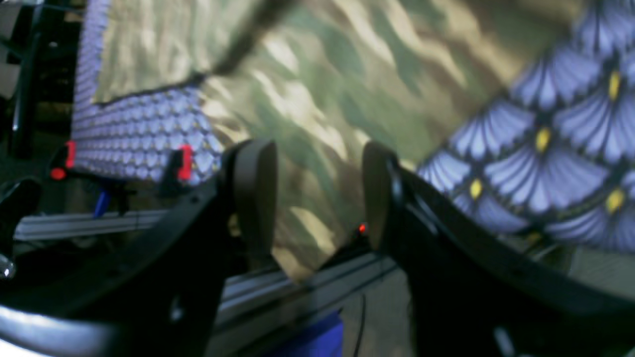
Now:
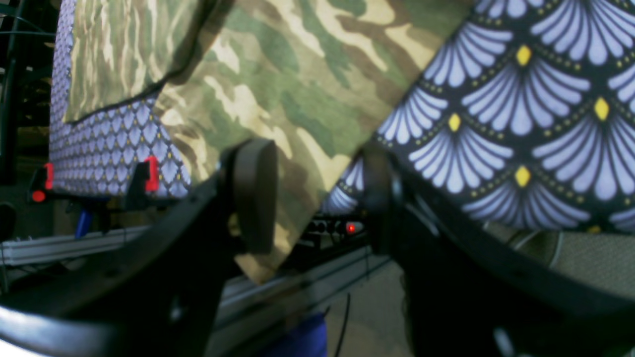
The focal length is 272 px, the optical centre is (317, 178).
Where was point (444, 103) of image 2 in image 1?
[530, 121]
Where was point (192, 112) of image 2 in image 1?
[236, 105]
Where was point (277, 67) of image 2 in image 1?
[339, 69]
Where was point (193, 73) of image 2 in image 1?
[241, 67]
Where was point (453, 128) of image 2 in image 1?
[537, 147]
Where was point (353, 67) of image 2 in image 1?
[426, 76]
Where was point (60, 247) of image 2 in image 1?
[72, 225]
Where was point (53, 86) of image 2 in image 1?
[79, 65]
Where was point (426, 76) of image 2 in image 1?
[510, 92]
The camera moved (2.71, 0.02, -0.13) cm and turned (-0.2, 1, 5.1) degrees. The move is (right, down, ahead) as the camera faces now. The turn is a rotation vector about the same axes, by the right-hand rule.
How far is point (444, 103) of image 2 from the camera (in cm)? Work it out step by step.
Match in image 1: (530, 121)
Lens distortion: small
With the camera's turn undone = (530, 121) rotated by (0.2, -1, -5.1) degrees = (517, 102)
Parallax in x = 517 − 444 = 73 px
Pixels from centre = 517 − 317 = 200 px
Depth = (focal length × move right − pixels from centre × move ahead) ÷ parallax = (272 × 2.71 − 200 × (-0.13)) ÷ 73 = (737.12 − (-26)) ÷ 73 = 763.12 ÷ 73 = 10.5 cm
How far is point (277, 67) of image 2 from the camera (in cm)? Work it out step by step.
Match in image 1: (339, 69)
Lens distortion: small
With the camera's turn undone = (339, 69) rotated by (0.2, -1, -5.1) degrees = (324, 67)
Parallax in x = 324 − 277 = 47 px
Pixels from centre = 324 − 317 = 7 px
Depth = (focal length × move right − pixels from centre × move ahead) ÷ parallax = (272 × 2.71 − 7 × (-0.13)) ÷ 47 = (737.12 − (-0.91)) ÷ 47 = 738.03 ÷ 47 = 15.7 cm
